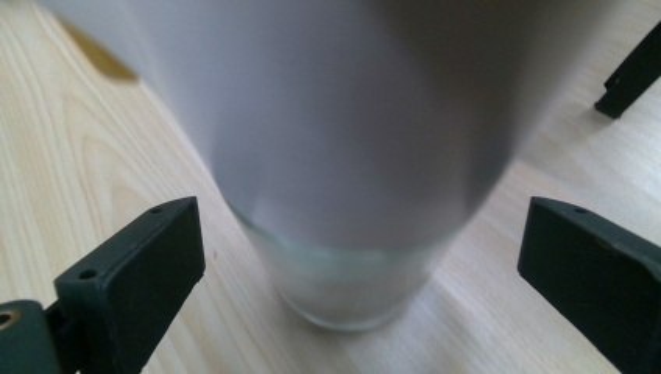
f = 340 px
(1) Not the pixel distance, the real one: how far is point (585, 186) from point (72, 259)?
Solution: about 17.9 cm
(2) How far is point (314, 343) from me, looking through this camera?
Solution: about 9.5 cm
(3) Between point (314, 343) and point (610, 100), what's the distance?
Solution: about 14.5 cm
